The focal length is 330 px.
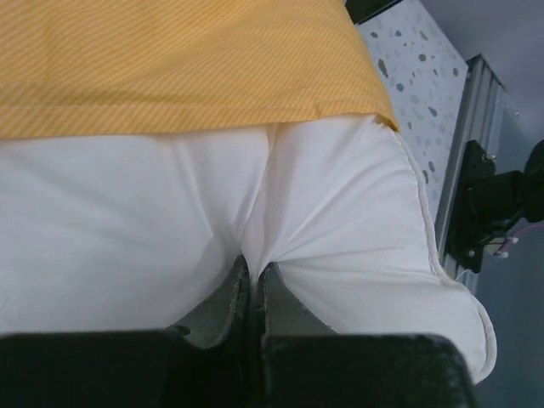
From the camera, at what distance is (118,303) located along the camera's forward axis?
0.389 ft

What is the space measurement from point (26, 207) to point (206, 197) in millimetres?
62

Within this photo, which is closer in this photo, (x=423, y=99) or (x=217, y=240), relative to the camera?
(x=217, y=240)

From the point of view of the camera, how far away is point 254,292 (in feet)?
0.336

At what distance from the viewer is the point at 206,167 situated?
0.460ft

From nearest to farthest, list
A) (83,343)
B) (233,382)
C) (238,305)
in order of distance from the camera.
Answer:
(83,343) < (233,382) < (238,305)

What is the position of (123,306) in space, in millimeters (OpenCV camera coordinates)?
(-56, 36, 119)

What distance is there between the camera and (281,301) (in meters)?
0.093

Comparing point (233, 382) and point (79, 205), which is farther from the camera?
point (79, 205)

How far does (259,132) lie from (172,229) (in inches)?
2.31

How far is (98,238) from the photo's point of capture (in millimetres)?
119

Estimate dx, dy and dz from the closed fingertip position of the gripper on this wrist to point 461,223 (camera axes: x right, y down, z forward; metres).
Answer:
(0.257, -0.001, 0.296)

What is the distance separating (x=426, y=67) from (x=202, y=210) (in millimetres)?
480

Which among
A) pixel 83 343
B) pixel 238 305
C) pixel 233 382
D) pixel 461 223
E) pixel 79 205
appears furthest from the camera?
pixel 461 223

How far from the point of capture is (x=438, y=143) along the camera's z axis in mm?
468

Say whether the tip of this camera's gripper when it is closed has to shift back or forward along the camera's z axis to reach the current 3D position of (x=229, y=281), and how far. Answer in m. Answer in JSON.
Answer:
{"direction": "back", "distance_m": 0.037}

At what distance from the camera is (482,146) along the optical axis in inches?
21.04

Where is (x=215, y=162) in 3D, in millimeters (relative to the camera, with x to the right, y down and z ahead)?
(-26, -19, 141)

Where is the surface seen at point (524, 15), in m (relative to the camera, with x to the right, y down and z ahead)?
(0.391, -0.302, 0.520)

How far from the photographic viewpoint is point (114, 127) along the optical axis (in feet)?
0.413

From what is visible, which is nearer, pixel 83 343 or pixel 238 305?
pixel 83 343

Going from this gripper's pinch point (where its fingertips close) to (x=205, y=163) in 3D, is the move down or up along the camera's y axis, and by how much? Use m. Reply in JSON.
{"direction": "up", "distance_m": 0.043}

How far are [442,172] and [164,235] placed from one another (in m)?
0.435

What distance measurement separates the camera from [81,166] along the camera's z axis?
0.396 feet

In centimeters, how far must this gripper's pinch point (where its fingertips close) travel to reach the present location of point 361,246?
4.6

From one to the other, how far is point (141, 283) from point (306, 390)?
4.22 inches
